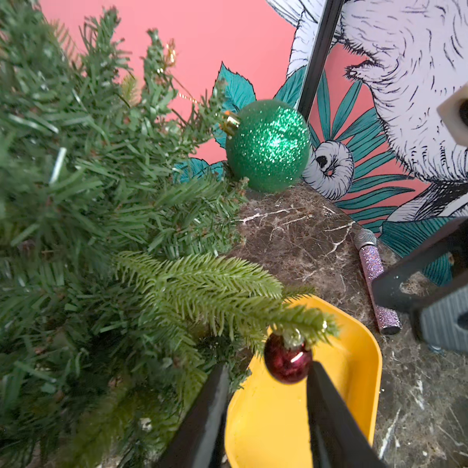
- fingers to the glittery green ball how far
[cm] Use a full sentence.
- The gap from the gripper tips to the glittery green ball is around 12 centimeters.
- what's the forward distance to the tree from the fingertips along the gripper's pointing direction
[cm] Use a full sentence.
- The approach-axis offset between the TCP and the tree is 6 centimeters.
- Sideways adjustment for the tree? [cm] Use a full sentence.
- The lateral shift required before the jaws line up with the tree is 11 centimeters to the left.
